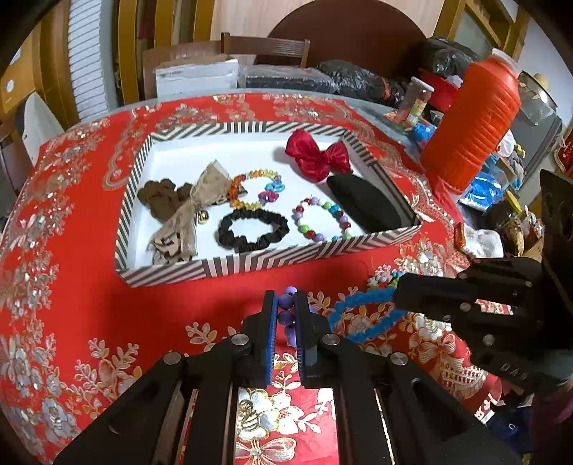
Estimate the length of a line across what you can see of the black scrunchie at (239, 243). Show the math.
Physical size ~ 6.9 cm
Opposite edges: (218, 233), (286, 225)
Size in pixels = sqrt((286 - 218)**2 + (233 - 225)**2) = 68 px
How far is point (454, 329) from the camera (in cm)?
9.0
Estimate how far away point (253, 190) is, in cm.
26.2
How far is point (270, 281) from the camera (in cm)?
20.0
